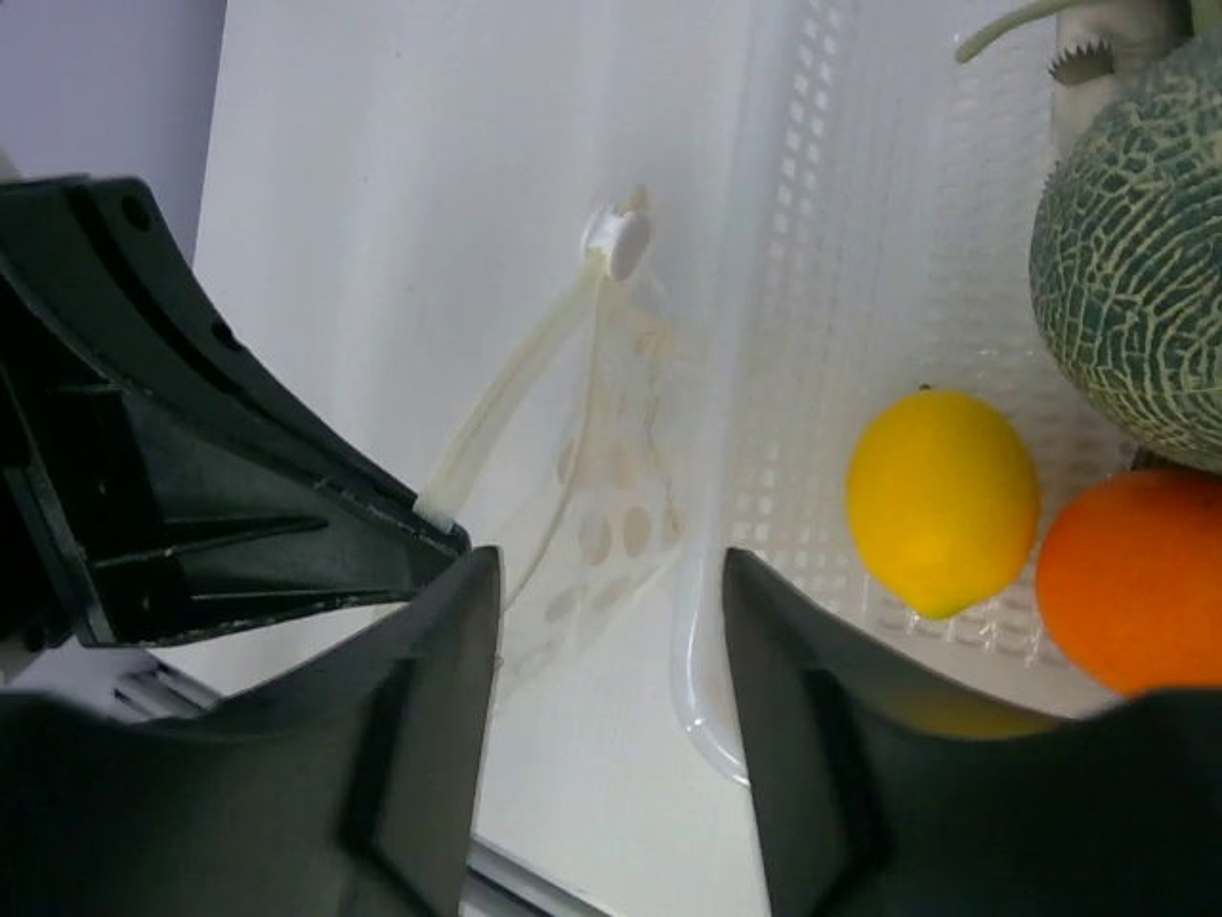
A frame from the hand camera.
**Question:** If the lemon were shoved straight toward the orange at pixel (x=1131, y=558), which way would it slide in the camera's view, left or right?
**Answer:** right

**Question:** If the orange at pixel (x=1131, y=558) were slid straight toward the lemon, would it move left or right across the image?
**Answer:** left

